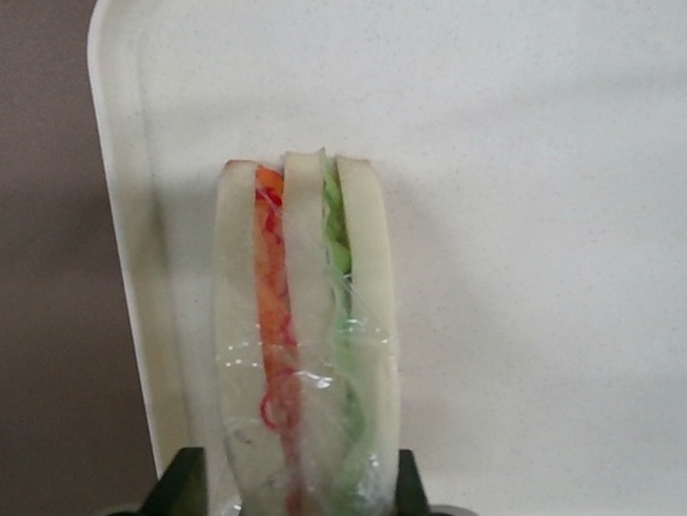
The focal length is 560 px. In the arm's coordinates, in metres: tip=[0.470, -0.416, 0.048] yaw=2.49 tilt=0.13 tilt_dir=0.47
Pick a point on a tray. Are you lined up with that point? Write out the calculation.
Tray: pixel (569, 113)
Going straight down, the gripper lands at: (298, 473)
Gap right in the image ≈ 0.082 m
Gap up in the image ≈ 0.102 m
Image right, in the arm's axes = (cos(yaw), sin(yaw)) = (cos(2.49), sin(2.49)) = (-0.795, 0.606)
Image up, in the arm's axes = (-sin(yaw), cos(yaw)) = (-0.606, -0.795)
Move = gap right × image right + gap up × image up = 0.082 × (-0.795, 0.606) + 0.102 × (-0.606, -0.795) = (-0.127, -0.031) m
New position = tip + move = (0.470, -0.416) + (-0.127, -0.031) = (0.343, -0.447) m
Length of the move = √((-0.127)² + (-0.031)²) = 0.131 m
Lined up (within 0.02 m)? 0.131 ≥ 0.02, so no
